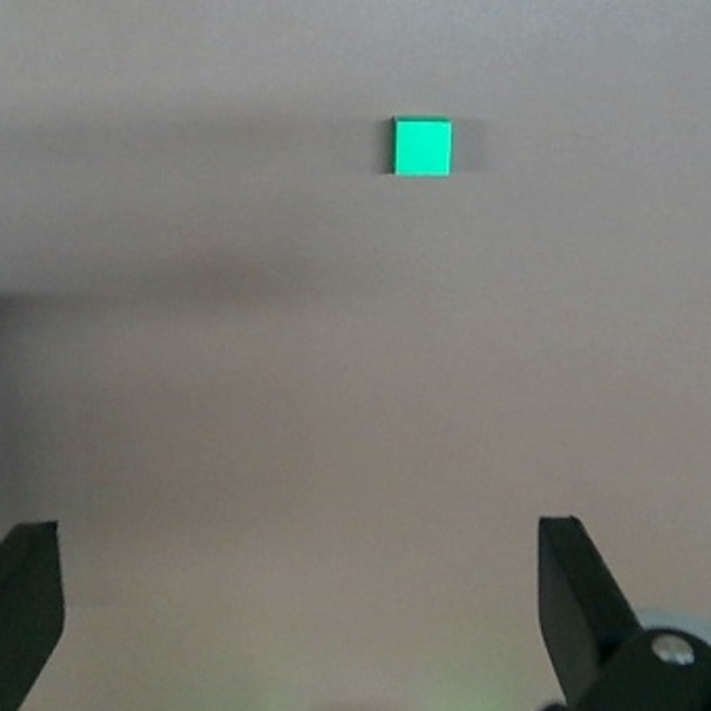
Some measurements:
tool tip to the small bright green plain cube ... 15.0 inches
